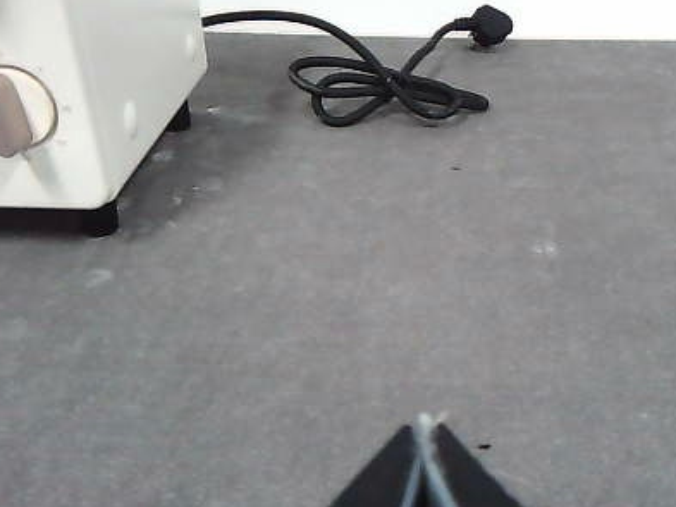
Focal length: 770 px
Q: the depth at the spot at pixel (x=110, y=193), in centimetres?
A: 40 centimetres
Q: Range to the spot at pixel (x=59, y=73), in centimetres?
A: 36 centimetres
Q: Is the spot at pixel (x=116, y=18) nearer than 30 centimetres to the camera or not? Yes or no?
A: no
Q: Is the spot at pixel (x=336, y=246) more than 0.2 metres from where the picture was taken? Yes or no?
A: yes
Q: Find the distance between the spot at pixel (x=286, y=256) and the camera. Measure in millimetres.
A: 403 millimetres
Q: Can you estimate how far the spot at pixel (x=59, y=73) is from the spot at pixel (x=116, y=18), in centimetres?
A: 5 centimetres
